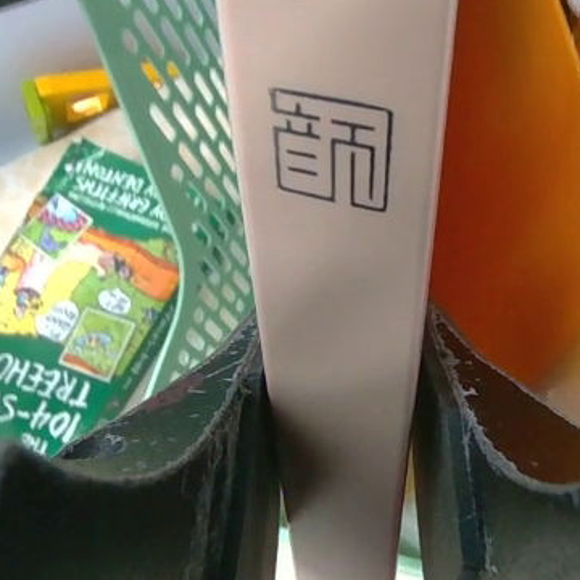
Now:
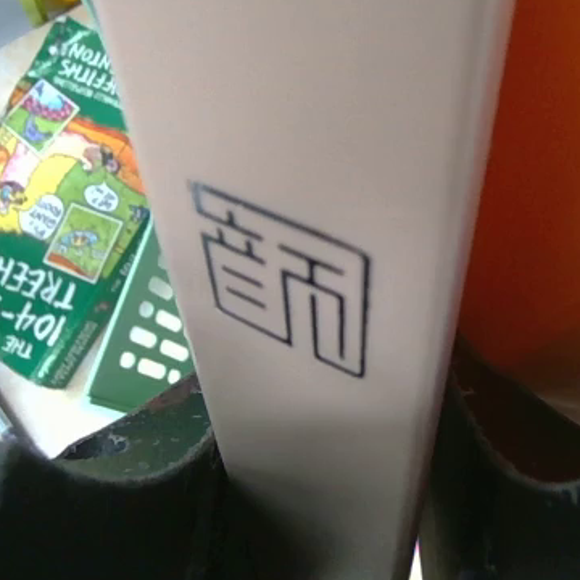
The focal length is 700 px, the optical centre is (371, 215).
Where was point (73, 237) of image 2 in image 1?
[87, 339]
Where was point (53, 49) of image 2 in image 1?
[69, 166]
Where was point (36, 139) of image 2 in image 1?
[51, 248]
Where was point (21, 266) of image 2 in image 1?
[37, 367]
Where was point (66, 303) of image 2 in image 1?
[81, 401]
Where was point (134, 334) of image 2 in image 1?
hidden
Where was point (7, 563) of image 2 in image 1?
on the gripper
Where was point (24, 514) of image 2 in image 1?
on the gripper
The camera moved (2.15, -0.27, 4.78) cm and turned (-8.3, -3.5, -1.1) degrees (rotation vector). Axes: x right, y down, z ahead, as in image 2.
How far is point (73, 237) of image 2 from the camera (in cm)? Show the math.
In image 1: (87, 339)
Lens distortion: small
Corrected for the turn = (87, 339) rotated by (8.3, 3.5, 1.1) degrees = (138, 230)
Parallax in x = 138 - 73 = 65 px
Pixels from centre = 138 - 371 = -233 px
Depth = (focal length * move right - pixels from centre * move ahead) / parallax = (700 * 2.15 - (-233) * 4.78) / 65 = (1505 - (-1113.74)) / 65 = 2618.74 / 65 = 40.3 cm
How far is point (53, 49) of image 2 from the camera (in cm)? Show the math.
In image 1: (69, 166)
Lens distortion: small
Corrected for the turn = (69, 166) rotated by (8.3, 3.5, 1.1) degrees = (115, 59)
Parallax in x = 115 - 53 = 62 px
Pixels from centre = 115 - 371 = -256 px
Depth = (focal length * move right - pixels from centre * move ahead) / parallax = (700 * 2.15 - (-256) * 4.78) / 62 = (1505 - (-1223.68)) / 62 = 2728.68 / 62 = 44.0 cm
